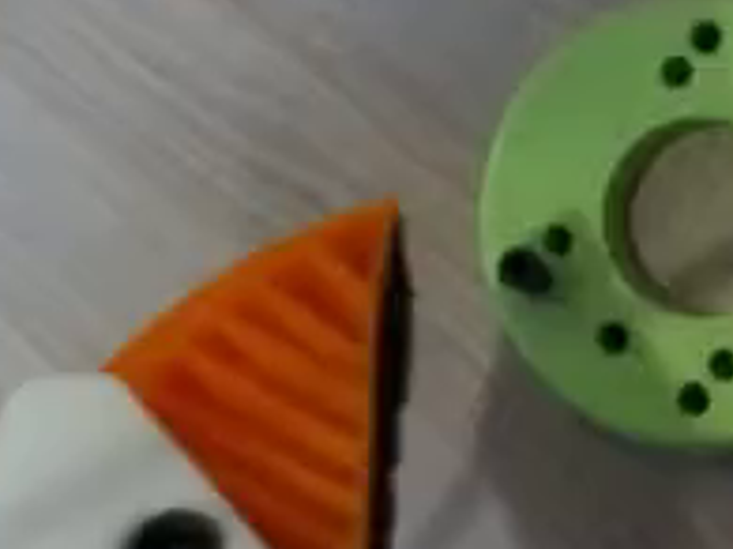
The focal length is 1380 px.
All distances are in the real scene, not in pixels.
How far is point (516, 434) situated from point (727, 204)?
0.215 feet

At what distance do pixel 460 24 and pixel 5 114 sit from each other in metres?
0.11

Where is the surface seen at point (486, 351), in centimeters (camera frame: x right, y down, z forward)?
(2.6, 1.6, 29.1)

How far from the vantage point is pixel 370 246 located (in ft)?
0.62

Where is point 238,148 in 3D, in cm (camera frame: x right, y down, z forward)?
(-2.8, -2.8, 31.3)

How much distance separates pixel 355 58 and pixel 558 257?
7.0cm

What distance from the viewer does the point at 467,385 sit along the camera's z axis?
29.2 centimetres

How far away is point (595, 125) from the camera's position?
0.859ft

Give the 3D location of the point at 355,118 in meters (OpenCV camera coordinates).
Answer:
(-0.002, -0.034, 0.302)

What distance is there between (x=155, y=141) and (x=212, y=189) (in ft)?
0.06

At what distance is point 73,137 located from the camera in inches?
12.95

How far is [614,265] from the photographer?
0.26 m

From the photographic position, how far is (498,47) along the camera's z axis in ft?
0.95

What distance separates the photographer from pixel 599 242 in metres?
0.26

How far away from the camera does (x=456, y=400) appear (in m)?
0.29

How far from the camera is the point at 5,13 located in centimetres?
33.6
